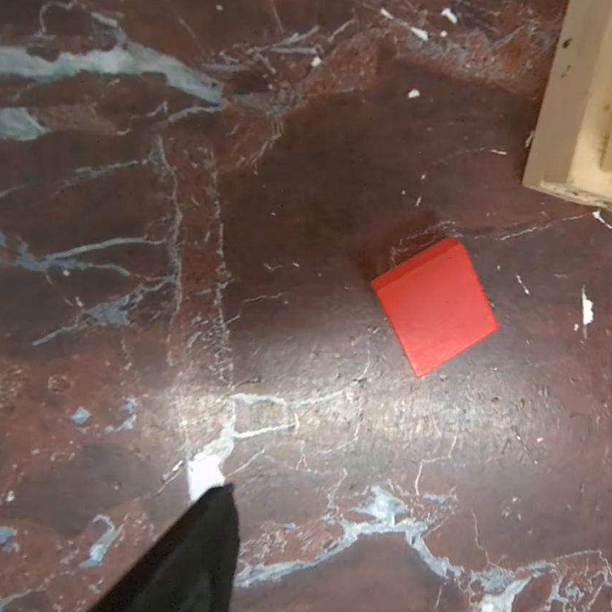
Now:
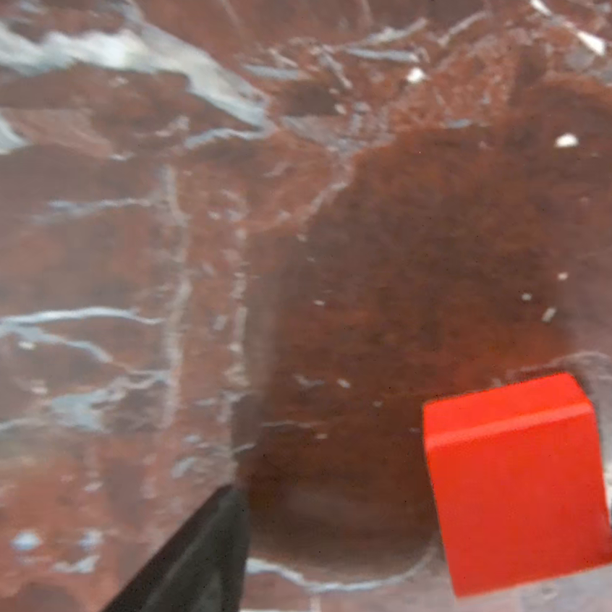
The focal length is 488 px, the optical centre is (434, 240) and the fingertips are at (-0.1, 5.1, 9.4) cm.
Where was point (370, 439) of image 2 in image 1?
[319, 299]
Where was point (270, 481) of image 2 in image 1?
[255, 338]
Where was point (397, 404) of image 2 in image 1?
[333, 273]
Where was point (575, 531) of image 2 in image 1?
[467, 321]
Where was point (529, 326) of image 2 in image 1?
[407, 211]
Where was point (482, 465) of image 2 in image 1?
[410, 293]
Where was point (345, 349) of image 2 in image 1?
[294, 242]
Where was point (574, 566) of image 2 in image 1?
[469, 341]
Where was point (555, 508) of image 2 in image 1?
[454, 309]
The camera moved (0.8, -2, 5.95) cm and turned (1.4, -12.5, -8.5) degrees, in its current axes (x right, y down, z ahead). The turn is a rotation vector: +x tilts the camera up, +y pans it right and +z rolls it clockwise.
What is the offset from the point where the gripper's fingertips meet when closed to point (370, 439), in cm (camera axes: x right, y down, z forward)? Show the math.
Same point in image 1: (319, 299)
Lens distortion: small
With the camera's turn undone = (319, 299) rotated by (-1.4, 12.5, 8.5) degrees = (419, 300)
Shift in y = 300 - 439 = -139 px
Pixels from centre = 300 - 240 = 60 px
Depth = (focal length * move down - pixels from centre * move ahead) / shift = (488 * (-2) - 60 * 5.95) / (-139) = (-976 - 357) / (-139) = -1333 / (-139) = 9.6 cm
Right of the camera ~ -1.2 cm
Down from the camera ~ 3.7 cm
Offset = (right, down, depth) - fingertips = (-1.2, 3.7, 9.6) - (-0.1, 5.1, 9.4) = (-1.1, -1.4, 0.2) cm
Between the fingers? maybe
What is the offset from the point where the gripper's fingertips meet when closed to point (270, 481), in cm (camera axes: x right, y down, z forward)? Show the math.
Same point in image 1: (255, 338)
Lens distortion: small
With the camera's turn undone = (255, 338) rotated by (-1.4, 12.5, 8.5) degrees = (355, 326)
Shift in y = 326 - 481 = -155 px
Pixels from centre = 326 - 240 = 86 px
Depth = (focal length * move down - pixels from centre * move ahead) / shift = (488 * (-2) - 86 * 5.95) / (-155) = (-976 - 511.7) / (-155) = -1487.7 / (-155) = 9.6 cm
Right of the camera ~ -3.2 cm
Down from the camera ~ 4.4 cm
Offset = (right, down, depth) - fingertips = (-3.2, 4.4, 9.6) - (-0.1, 5.1, 9.4) = (-3.1, -0.7, 0.2) cm
Between the fingers? maybe
